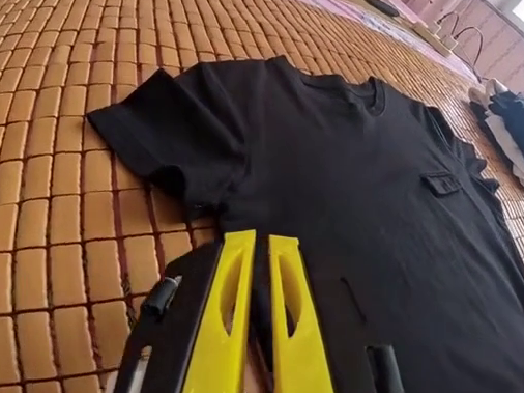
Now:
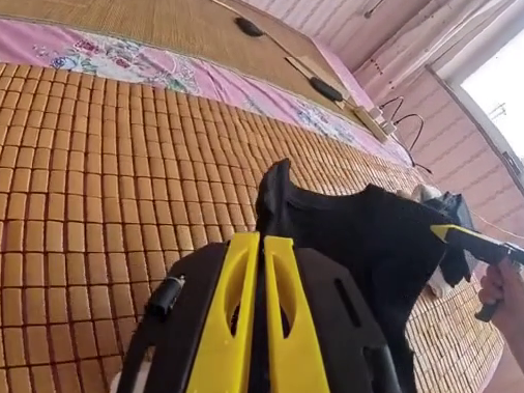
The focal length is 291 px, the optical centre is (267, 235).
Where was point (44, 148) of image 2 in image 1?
[127, 8]
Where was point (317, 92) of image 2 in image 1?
[373, 7]
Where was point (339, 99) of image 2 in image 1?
[395, 14]
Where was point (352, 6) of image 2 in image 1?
out of view
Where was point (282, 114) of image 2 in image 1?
[346, 14]
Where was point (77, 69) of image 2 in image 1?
out of view
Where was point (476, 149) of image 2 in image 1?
out of view
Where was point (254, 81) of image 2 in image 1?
out of view
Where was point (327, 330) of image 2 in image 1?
on the gripper
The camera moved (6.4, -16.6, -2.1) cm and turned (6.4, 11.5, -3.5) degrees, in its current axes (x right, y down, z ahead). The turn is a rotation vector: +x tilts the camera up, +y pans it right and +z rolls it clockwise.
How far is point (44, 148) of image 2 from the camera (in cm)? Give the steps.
Match in image 1: (127, 8)
Lens distortion: too large to triangulate
Depth ≈ 29.8 cm
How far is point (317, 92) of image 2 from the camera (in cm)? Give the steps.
Match in image 1: (373, 7)
Lens distortion: too large to triangulate
Depth ≈ 93.9 cm
